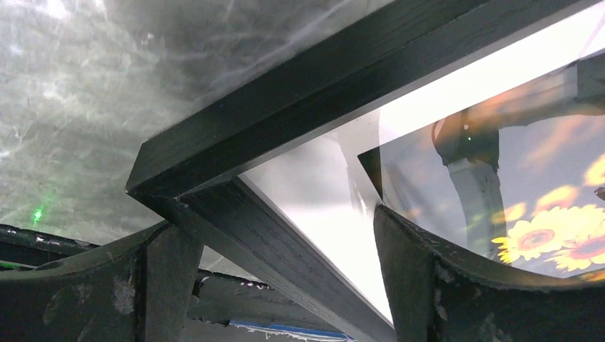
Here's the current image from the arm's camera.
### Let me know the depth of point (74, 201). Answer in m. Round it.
~0.14 meters

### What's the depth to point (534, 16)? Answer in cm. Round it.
~8 centimeters

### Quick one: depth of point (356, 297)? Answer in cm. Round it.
~22 centimeters

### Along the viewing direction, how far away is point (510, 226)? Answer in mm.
~177 millimeters

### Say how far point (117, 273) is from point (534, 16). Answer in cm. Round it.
~12 centimeters

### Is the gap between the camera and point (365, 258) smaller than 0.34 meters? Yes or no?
Yes

